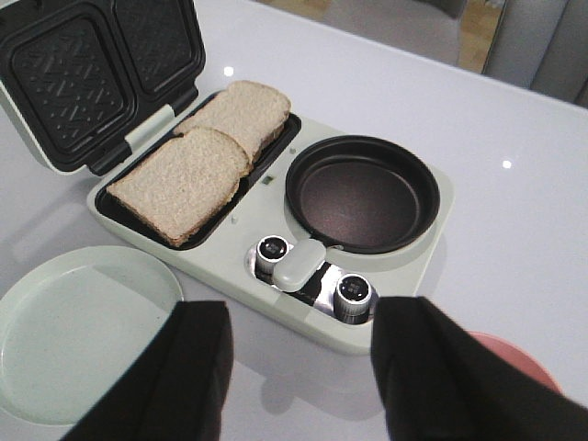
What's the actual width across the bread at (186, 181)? 136 millimetres
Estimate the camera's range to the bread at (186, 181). 483 millimetres
